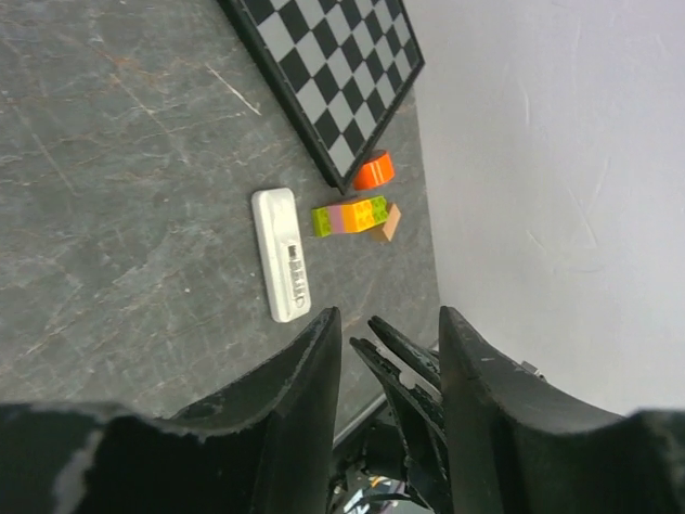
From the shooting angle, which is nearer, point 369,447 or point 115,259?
point 115,259

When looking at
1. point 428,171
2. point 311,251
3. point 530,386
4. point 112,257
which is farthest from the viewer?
point 428,171

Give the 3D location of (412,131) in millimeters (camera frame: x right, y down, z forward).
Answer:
(110, -196, 725)

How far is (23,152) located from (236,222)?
172mm

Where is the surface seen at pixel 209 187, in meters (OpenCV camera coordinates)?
(-0.115, -0.061, 0.425)

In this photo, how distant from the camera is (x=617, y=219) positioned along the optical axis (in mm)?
636

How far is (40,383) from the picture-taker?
1.056 feet

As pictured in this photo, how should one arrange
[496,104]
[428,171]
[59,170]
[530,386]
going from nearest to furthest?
[530,386] → [59,170] → [496,104] → [428,171]

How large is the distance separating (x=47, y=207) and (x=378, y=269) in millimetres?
402

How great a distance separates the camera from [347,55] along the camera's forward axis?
1.811 ft

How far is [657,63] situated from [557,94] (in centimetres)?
12.9

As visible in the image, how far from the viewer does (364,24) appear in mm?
584

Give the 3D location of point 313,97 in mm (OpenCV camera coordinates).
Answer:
(-29, -170, 504)

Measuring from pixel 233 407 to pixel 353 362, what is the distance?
529 mm

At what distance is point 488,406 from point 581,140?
68.0 centimetres

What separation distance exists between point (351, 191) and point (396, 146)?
14.1 cm

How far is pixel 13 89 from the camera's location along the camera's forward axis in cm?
31.1

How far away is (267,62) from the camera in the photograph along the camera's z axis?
17.82 inches

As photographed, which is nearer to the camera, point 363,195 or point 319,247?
point 319,247

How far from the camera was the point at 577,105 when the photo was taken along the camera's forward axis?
633mm

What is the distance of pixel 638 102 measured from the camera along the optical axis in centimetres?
58.9

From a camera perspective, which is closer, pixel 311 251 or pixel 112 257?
pixel 112 257

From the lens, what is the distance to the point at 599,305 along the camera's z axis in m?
0.676
